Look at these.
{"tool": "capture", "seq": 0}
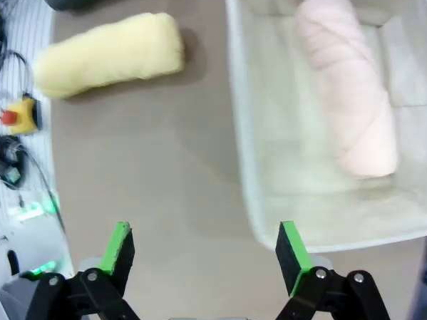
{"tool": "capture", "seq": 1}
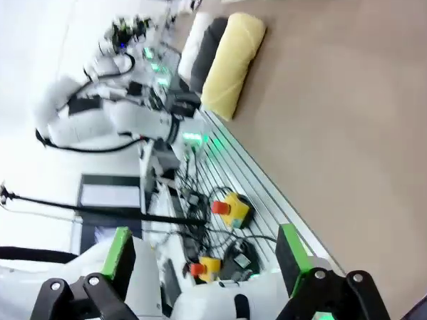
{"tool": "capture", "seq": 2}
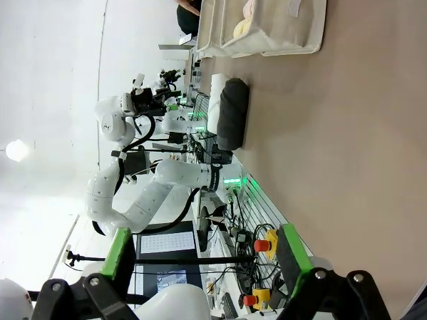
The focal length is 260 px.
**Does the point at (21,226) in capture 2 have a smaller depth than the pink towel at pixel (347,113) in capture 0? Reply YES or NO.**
NO

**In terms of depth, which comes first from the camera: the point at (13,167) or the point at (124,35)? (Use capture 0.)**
The point at (124,35)

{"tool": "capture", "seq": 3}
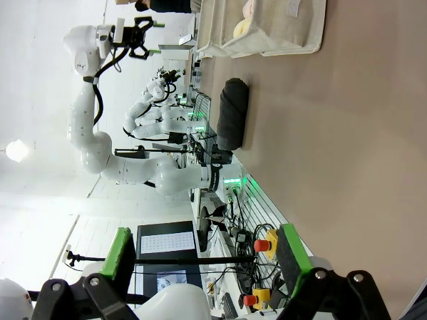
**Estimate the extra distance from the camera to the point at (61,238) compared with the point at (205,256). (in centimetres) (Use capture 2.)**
Around 157.4 centimeters

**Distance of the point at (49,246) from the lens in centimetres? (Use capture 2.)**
Around 300.7 centimeters

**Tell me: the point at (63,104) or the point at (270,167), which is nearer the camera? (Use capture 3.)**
The point at (270,167)

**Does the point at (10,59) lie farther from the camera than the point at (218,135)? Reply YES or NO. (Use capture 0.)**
YES

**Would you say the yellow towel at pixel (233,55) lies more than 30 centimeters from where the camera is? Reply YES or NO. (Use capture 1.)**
YES

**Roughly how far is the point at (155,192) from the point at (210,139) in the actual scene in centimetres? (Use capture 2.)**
Around 126.1 centimeters

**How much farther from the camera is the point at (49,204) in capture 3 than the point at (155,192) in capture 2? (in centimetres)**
285.7 centimeters

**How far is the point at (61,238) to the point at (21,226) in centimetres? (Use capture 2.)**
Around 80.2 centimeters

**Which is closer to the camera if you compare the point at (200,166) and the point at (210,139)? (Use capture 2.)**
The point at (200,166)

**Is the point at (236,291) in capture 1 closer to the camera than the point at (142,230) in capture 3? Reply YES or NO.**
YES

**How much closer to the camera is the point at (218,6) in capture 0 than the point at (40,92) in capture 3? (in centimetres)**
383.0 centimeters

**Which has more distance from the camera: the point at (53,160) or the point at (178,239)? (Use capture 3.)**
The point at (53,160)

